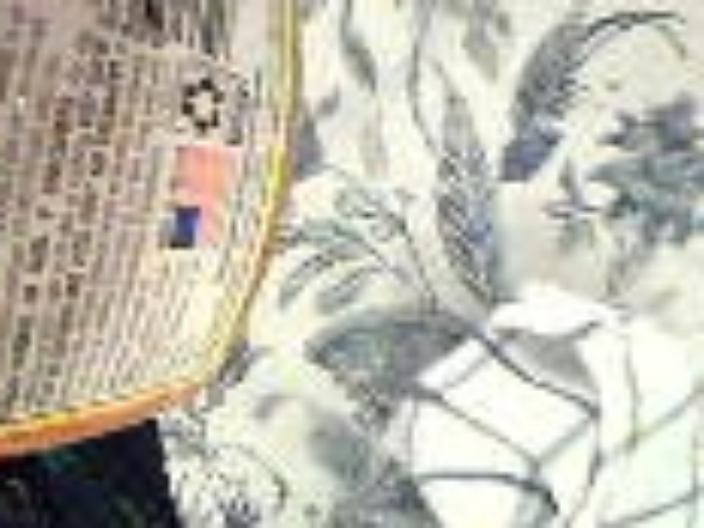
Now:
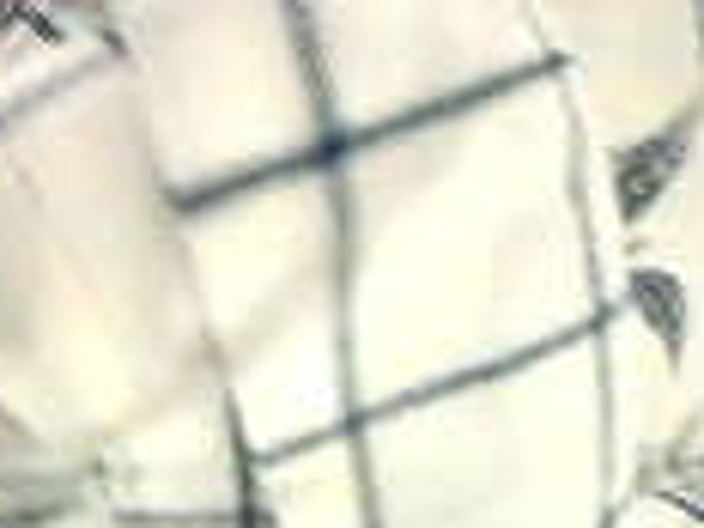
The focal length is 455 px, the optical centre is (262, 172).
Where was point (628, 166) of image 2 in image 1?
out of view
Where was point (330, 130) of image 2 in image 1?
[635, 433]
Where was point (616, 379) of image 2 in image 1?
[695, 523]
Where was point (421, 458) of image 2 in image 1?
out of view
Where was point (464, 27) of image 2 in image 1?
[673, 388]
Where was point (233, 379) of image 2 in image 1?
[579, 512]
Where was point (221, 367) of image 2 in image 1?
[583, 508]
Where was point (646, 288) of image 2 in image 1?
out of view
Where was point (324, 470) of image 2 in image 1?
out of view
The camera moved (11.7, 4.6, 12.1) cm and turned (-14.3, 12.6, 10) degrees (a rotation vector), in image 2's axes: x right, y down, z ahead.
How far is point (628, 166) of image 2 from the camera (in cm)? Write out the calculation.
Match in image 1: out of view, so can't triangulate
Depth by eye ~ 10.5 cm
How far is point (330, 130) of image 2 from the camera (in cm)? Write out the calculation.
Match in image 1: (635, 433)
Lens distortion: too large to triangulate
Depth by eye ~ 5.8 cm
